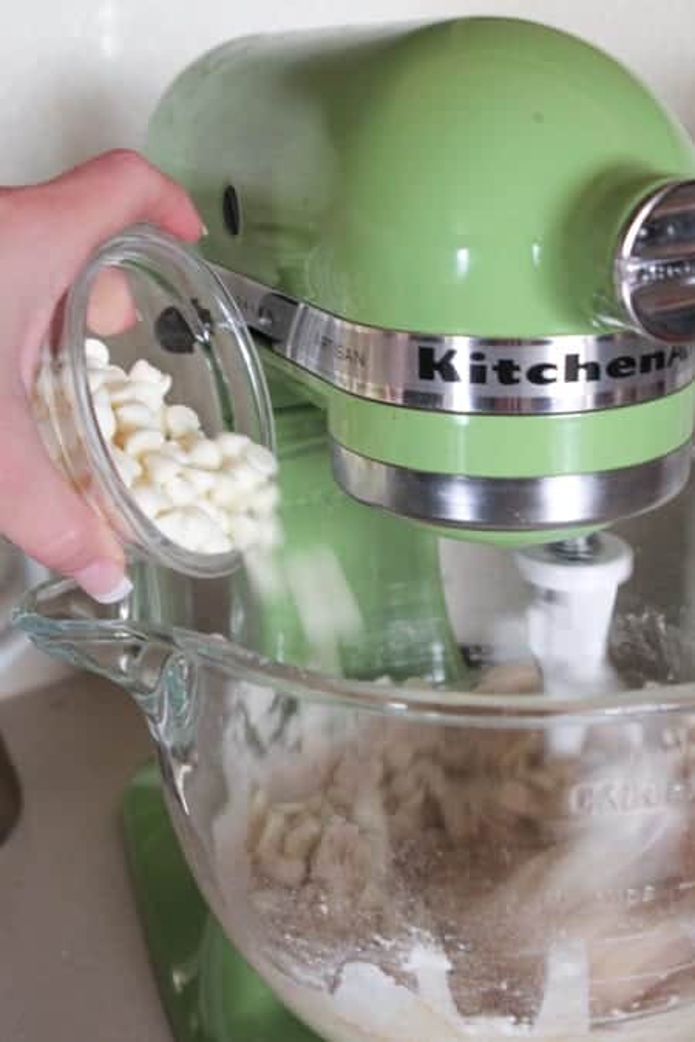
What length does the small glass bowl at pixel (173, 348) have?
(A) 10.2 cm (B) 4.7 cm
(A)
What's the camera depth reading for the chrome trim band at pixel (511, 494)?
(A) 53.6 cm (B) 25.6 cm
(A)
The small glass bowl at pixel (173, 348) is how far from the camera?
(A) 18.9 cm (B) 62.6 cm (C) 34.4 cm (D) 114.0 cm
(B)
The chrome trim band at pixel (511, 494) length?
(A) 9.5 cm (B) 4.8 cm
(A)
